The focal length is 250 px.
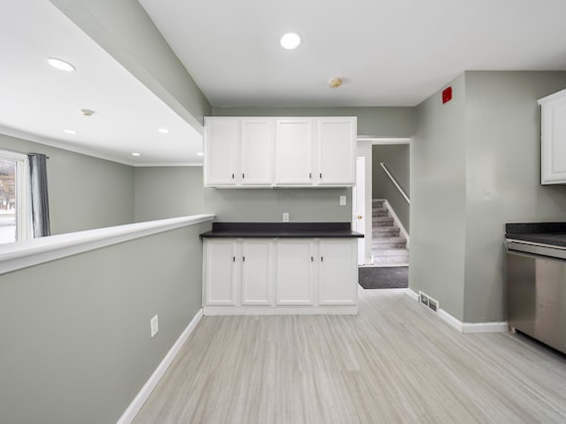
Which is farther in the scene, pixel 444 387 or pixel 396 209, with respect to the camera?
pixel 396 209

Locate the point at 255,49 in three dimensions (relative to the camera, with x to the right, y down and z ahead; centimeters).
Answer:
(-23, -133, 202)

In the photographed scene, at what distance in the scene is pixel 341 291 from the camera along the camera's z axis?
109 inches

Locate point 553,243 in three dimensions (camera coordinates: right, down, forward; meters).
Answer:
(2.13, 0.25, 1.96)

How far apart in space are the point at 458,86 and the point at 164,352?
3541 mm

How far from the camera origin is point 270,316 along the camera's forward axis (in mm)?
2746

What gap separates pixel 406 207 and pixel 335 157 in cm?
396

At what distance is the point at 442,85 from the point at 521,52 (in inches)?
25.2

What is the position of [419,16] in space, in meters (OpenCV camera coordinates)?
(0.92, -1.32, 1.68)

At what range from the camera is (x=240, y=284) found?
2779 mm

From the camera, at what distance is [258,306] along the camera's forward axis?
278 cm

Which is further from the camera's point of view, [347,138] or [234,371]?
[347,138]

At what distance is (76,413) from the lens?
105cm

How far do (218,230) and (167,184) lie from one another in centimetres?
399

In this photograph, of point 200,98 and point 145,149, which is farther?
point 145,149

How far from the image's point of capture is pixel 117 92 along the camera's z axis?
2253 millimetres

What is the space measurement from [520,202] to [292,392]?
265 cm

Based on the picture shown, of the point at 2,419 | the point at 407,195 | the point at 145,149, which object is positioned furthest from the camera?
the point at 407,195

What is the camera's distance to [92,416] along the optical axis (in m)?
1.14

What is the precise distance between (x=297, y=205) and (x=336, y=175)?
0.63 metres

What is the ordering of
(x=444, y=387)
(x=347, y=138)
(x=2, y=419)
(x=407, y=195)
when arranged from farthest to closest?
(x=407, y=195) > (x=347, y=138) > (x=444, y=387) > (x=2, y=419)

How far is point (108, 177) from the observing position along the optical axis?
17.9 ft

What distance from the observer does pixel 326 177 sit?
2.84 meters
